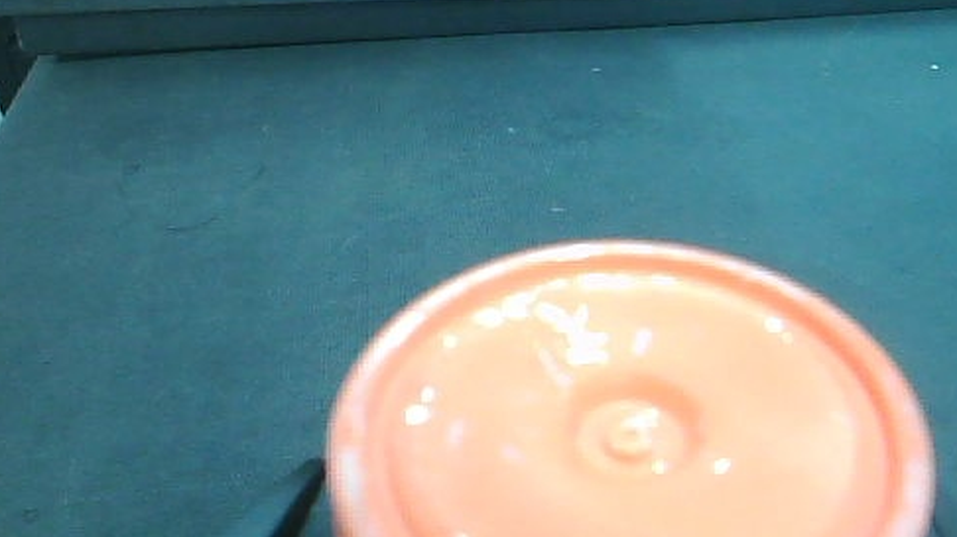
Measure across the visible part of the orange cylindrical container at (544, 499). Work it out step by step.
Actual span ≈ 4.9 cm
Opposite edges: (333, 499), (932, 499)
Span in the image = 932 - 333 = 599 px
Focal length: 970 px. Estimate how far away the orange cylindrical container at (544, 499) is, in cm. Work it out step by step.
Depth = focal length · actual span / span in the image = 970 · 4.9 / 599 = 7.9 cm
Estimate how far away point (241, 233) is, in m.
0.676
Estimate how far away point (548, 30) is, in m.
0.923
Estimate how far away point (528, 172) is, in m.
0.741
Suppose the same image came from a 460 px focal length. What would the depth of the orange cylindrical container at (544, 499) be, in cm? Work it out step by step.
Depth = focal length · actual span / span in the image = 460 · 4.9 / 599 = 3.8 cm
